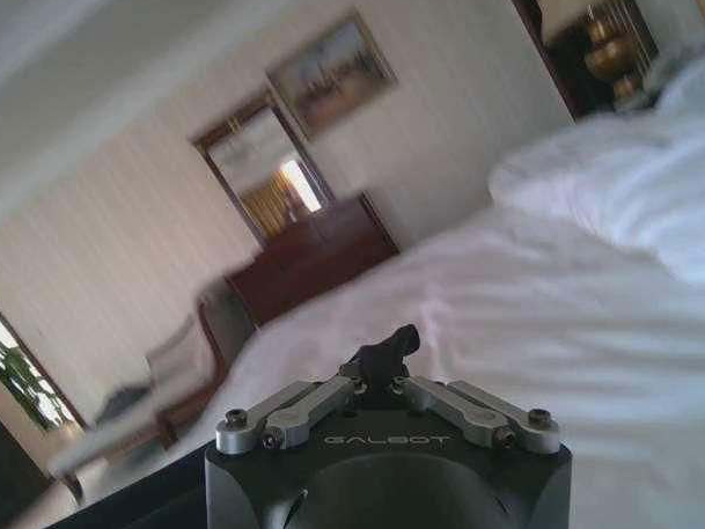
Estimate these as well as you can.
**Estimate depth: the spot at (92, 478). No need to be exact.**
380 cm.

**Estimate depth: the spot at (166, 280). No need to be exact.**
376 cm.

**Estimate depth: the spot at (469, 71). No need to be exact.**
330 cm.

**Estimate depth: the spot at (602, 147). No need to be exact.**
81 cm.

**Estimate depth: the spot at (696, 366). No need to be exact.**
41 cm.

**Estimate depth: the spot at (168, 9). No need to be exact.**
285 cm.

